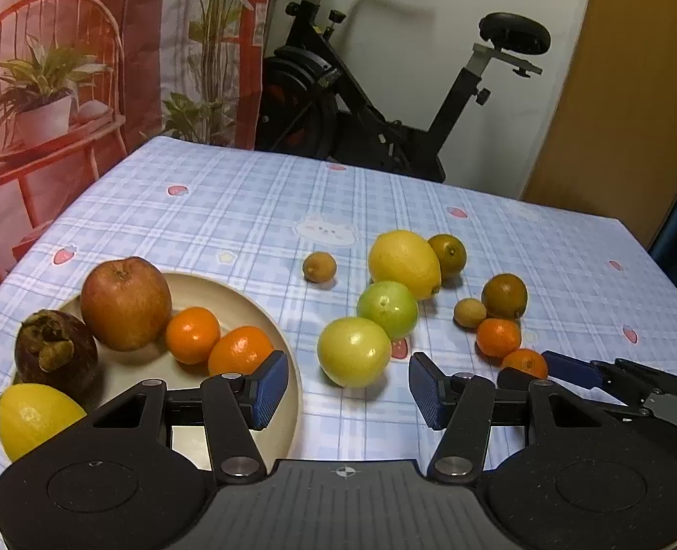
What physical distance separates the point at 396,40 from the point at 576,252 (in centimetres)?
110.3

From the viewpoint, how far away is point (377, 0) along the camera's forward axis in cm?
106.7

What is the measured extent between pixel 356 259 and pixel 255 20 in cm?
97.2

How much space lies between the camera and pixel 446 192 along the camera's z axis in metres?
0.496

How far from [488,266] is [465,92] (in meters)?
0.742

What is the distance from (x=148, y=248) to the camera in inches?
12.15

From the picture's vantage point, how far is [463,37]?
1.012 metres

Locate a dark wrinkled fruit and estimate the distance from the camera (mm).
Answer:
(56,354), 150 mm

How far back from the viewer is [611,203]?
1.856 feet

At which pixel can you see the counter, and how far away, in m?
[237,217], 0.365 m

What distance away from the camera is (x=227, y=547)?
0.039 m

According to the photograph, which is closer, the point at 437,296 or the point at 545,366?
the point at 545,366

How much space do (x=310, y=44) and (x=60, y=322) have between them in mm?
1167

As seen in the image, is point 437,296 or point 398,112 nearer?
point 437,296

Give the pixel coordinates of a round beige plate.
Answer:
(237, 295)

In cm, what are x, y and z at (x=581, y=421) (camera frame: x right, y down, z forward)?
(6.1, 3.7, 7.0)

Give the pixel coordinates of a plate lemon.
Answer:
[33, 419]

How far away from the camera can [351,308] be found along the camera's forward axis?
29.2 centimetres

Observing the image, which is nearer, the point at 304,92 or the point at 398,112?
the point at 304,92

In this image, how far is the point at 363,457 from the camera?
198 millimetres

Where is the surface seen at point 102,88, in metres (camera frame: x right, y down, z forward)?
(-0.539, -0.421, 0.609)
